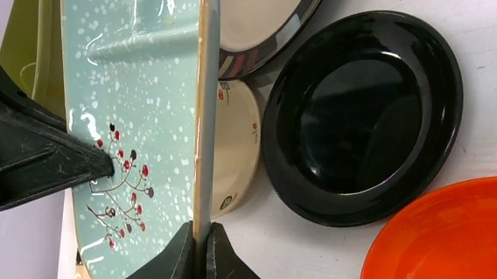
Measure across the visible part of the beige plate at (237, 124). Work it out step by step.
Physical size ≈ 12.3 cm
Edge pixels: (234, 207), (240, 82)
Apparent size = √((240 - 234)² + (207 - 82)²) = 125 px
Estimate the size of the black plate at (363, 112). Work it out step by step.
Physical size ≈ 14.6 cm
Edge pixels: (307, 219), (416, 18)
Apparent size = √((416 - 307)² + (219 - 18)²) = 229 px
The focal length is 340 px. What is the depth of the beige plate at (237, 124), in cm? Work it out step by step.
Distance from the camera = focal length · physical size / apparent size = 340 · 12.3 / 125 = 33.5 cm
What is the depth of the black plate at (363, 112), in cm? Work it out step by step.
Distance from the camera = focal length · physical size / apparent size = 340 · 14.6 / 229 = 21.7 cm
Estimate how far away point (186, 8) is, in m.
0.145
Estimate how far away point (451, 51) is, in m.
0.192
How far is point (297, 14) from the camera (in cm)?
28.2
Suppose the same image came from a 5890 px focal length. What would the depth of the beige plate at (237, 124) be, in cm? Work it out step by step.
Distance from the camera = focal length · physical size / apparent size = 5890 · 12.3 / 125 = 579.6 cm
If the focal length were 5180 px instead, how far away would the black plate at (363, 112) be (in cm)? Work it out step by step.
Distance from the camera = focal length · physical size / apparent size = 5180 · 14.6 / 229 = 330.3 cm
